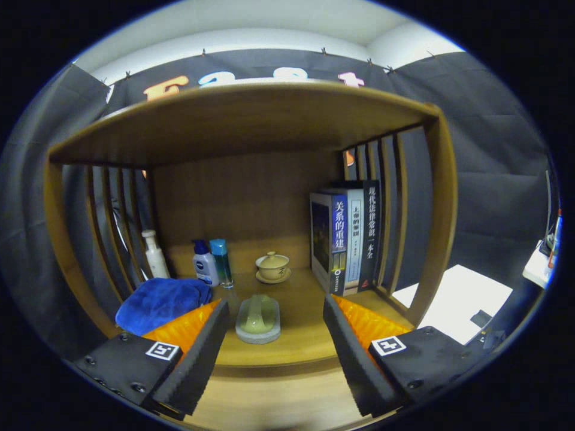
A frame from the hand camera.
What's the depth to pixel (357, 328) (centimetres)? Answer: About 9.0cm.
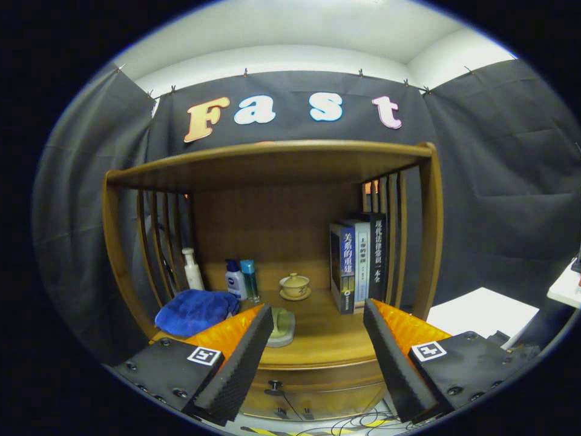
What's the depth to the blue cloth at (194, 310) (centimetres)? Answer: About 37.0cm.
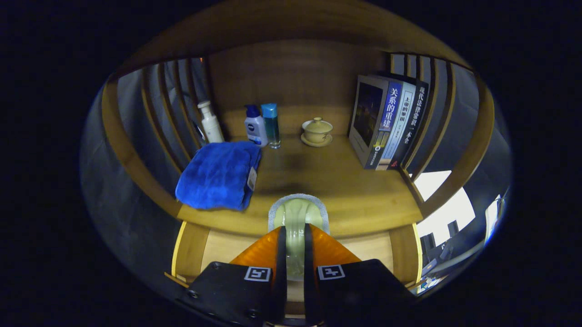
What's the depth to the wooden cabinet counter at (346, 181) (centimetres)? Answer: About 31.9cm.
